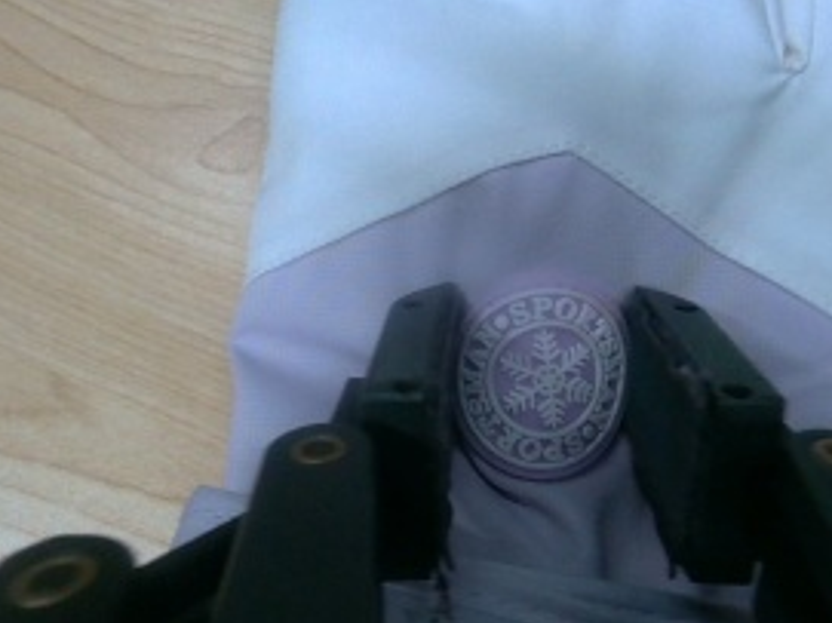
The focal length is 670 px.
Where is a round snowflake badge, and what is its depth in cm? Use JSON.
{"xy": [541, 363], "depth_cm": 9.4}
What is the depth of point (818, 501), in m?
0.061
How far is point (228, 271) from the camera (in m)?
0.131
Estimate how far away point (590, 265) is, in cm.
9.8
